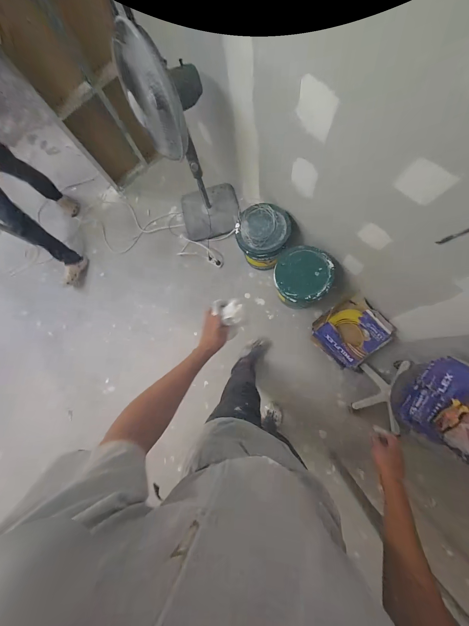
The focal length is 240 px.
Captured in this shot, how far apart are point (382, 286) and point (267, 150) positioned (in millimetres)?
842

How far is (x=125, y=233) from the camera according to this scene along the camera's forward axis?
1.680 m

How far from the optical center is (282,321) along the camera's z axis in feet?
4.892

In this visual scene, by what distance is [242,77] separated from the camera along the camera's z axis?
2.951ft

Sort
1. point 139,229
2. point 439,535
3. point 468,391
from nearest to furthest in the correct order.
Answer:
1. point 468,391
2. point 439,535
3. point 139,229

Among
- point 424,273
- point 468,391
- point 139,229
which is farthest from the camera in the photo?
point 139,229

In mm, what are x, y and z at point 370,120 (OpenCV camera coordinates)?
(457, -647, 816)

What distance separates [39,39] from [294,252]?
1.408m

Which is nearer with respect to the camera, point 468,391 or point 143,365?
point 468,391

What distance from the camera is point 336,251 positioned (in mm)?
1293

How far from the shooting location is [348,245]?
1.230 metres

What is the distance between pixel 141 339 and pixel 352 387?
4.248ft

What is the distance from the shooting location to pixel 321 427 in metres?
1.344

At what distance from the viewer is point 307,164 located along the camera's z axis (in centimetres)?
97.2

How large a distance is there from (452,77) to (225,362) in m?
1.441

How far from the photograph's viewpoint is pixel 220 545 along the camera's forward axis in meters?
0.239

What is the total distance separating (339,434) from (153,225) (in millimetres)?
1705

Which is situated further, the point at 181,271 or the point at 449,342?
the point at 181,271

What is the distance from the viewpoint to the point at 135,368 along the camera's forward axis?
1592mm

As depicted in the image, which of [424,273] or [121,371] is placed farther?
[121,371]

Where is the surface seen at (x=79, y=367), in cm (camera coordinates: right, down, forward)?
(-101.3, 35.5, 159.0)

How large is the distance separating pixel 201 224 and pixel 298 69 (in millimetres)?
927

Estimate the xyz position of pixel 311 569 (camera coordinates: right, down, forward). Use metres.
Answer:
(0.082, 0.271, 0.257)
